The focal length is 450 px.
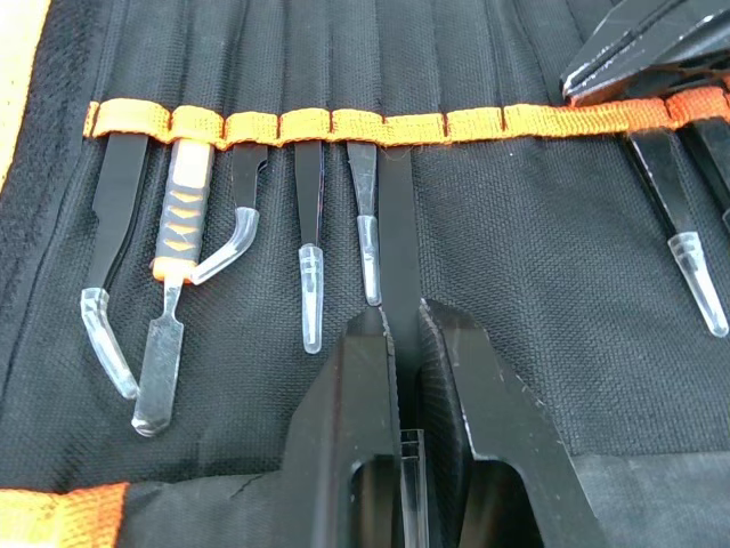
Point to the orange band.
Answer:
(455, 122)

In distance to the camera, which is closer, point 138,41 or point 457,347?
point 457,347

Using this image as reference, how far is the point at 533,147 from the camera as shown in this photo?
0.126m

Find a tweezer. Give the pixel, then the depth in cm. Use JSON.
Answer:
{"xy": [398, 244], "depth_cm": 11.4}

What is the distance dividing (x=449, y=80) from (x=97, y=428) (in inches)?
5.19

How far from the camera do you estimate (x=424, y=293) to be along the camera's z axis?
0.356 feet

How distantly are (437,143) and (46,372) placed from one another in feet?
0.365

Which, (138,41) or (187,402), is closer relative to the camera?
(187,402)

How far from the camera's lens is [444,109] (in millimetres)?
132

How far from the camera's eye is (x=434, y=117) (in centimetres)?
12.9

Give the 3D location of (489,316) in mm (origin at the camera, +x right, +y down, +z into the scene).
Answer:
(29, 10, 106)

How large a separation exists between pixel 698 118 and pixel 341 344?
4.76 inches

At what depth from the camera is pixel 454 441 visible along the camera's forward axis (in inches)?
2.47

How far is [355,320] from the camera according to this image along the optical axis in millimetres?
88

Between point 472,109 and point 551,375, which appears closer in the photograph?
point 551,375

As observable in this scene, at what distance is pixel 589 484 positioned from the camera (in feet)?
0.286

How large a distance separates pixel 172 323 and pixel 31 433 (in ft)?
0.113

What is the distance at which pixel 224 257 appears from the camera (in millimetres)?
112

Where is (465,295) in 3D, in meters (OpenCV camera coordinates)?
(0.024, 0.005, 0.109)
